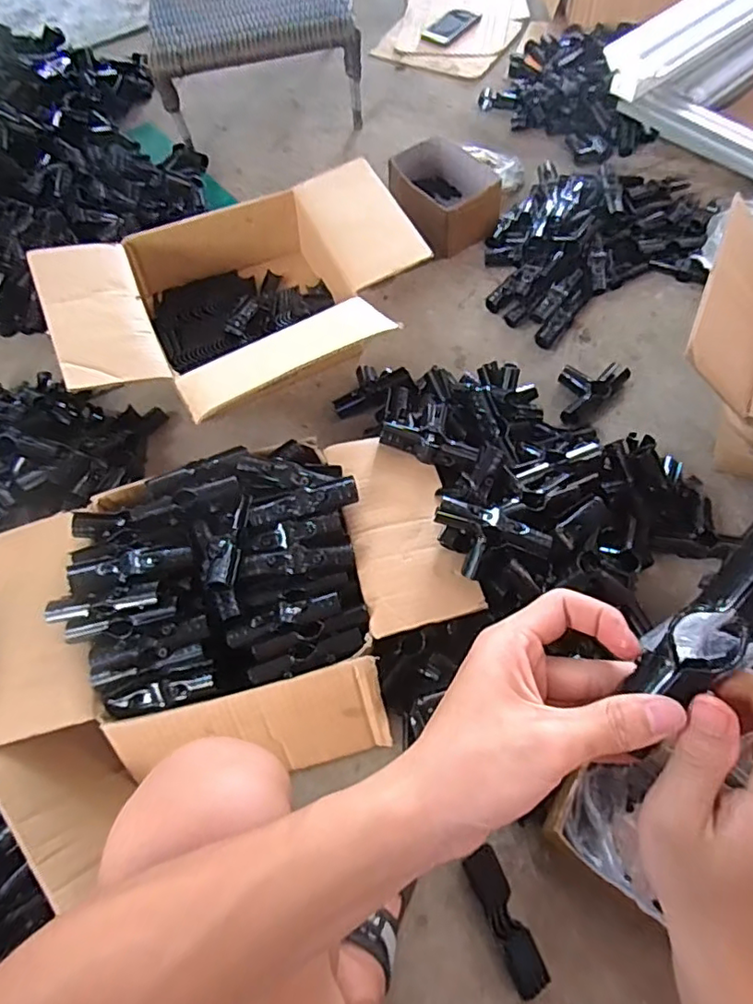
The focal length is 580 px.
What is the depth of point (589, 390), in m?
0.915
